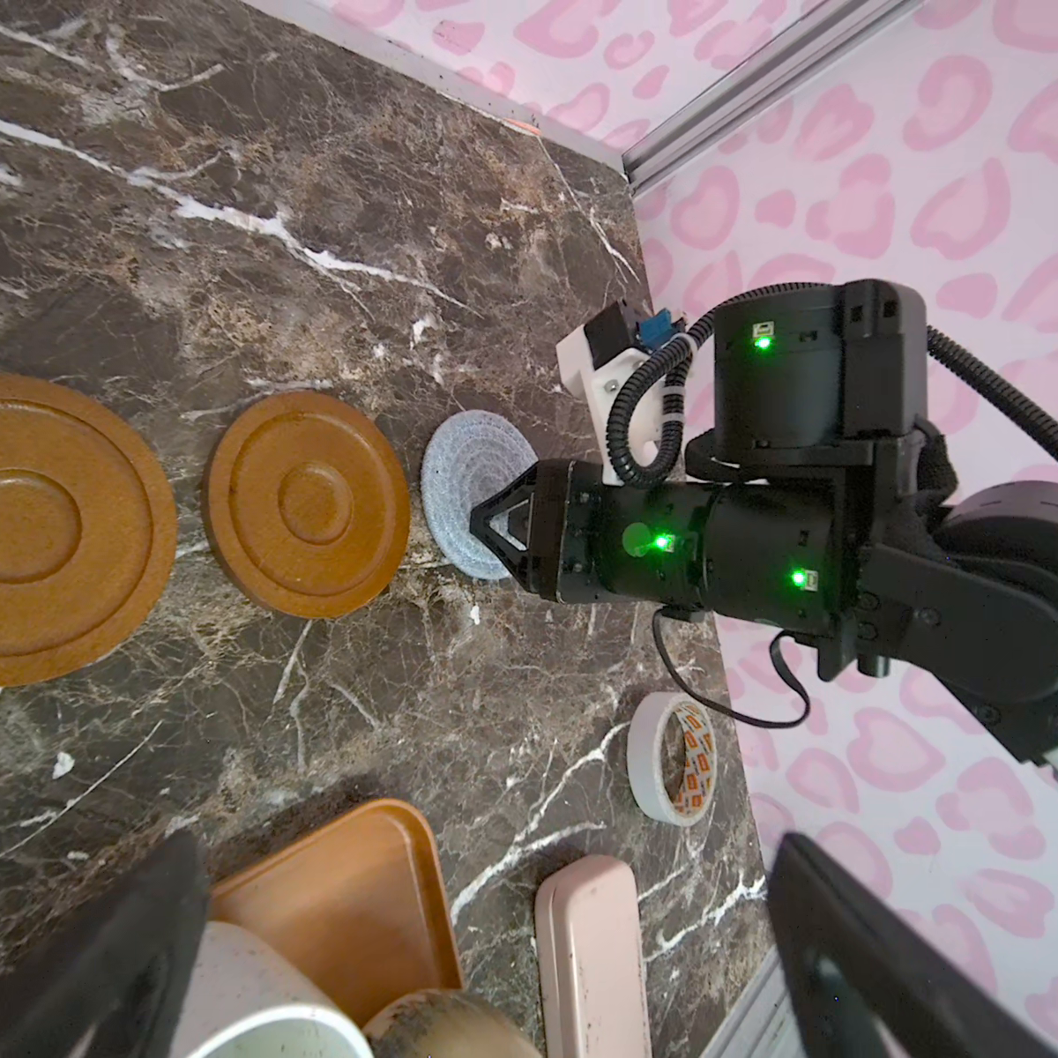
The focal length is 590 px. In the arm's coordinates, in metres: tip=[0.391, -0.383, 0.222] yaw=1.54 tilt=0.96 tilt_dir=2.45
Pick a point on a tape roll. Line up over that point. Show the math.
Tape roll: at (665, 707)
Where the gripper would land: (137, 756)
Gap right in the image: about 0.357 m
Gap up in the image: about 0.008 m
Image right, in the arm's axes = (cos(yaw), sin(yaw)) = (cos(1.54), sin(1.54)) = (0.031, 1.000)
Image up, in the arm's axes = (-sin(yaw), cos(yaw)) = (-1.000, 0.031)
Move = gap right * image right + gap up * image up = 0.357 * (0.031, 1.000) + 0.008 * (-1.000, 0.031) = (0.003, 0.357) m
Goal = tip + move = (0.391, -0.383) + (0.003, 0.357) = (0.394, -0.026) m
Length of the move = sqrt(0.003^2 + 0.357^2) = 0.357 m
Lined up before the move (within 0.02 m)? 0.357 >= 0.02, so no
